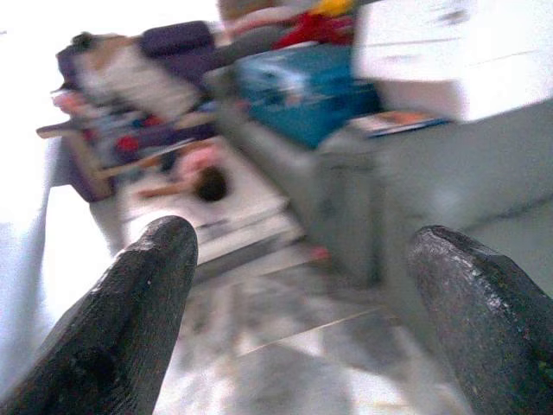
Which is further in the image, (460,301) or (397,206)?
(397,206)

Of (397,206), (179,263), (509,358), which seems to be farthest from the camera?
(397,206)

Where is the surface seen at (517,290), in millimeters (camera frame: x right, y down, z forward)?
(45, 16, 66)

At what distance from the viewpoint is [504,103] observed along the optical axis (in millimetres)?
869

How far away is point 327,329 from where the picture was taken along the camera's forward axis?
1.102 metres

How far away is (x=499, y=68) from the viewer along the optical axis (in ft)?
2.695

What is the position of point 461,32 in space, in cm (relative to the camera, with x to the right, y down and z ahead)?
(38.9, -36.8, 74.3)

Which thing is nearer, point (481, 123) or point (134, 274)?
point (134, 274)

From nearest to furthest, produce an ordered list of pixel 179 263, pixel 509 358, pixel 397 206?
pixel 509 358, pixel 179 263, pixel 397 206

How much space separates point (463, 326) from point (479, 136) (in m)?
0.886

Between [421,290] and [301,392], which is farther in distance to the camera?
[301,392]

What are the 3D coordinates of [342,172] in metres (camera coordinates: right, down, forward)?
(0.175, -0.092, 0.962)

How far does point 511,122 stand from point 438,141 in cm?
21.0

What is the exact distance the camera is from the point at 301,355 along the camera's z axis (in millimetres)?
1039

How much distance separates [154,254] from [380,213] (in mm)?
839

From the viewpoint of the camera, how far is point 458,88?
813 millimetres

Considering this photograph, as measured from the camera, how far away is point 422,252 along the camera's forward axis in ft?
0.310

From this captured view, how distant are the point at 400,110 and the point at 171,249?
1001 mm

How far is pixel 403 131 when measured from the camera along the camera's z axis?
2.848ft

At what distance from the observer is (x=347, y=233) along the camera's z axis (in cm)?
105.8

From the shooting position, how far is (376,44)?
3.130 feet

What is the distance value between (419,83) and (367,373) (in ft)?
2.565

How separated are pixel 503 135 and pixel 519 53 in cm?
19.5
